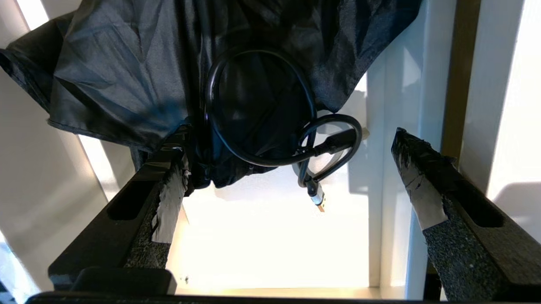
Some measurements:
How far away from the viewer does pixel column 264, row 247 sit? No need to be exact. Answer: ~27 cm
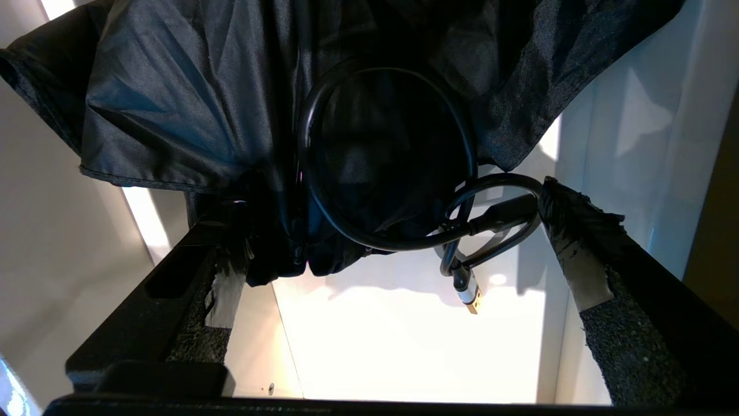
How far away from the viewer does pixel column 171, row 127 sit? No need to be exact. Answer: ~12 cm
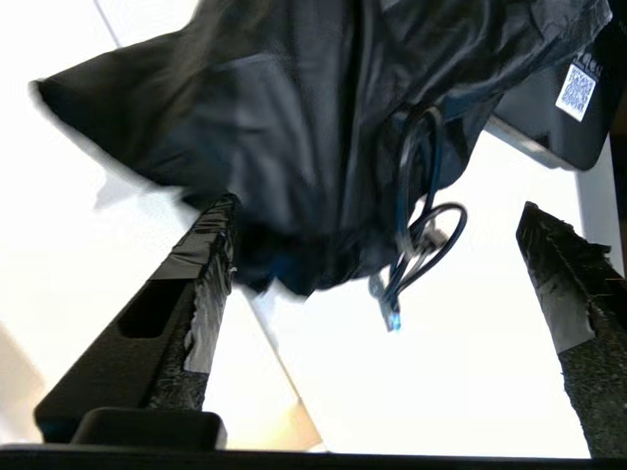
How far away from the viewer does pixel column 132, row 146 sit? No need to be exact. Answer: ~14 cm
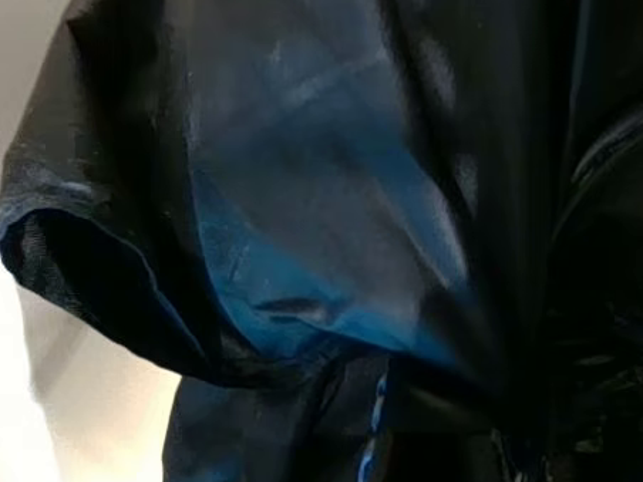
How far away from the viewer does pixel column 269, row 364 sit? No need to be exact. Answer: ~13 cm
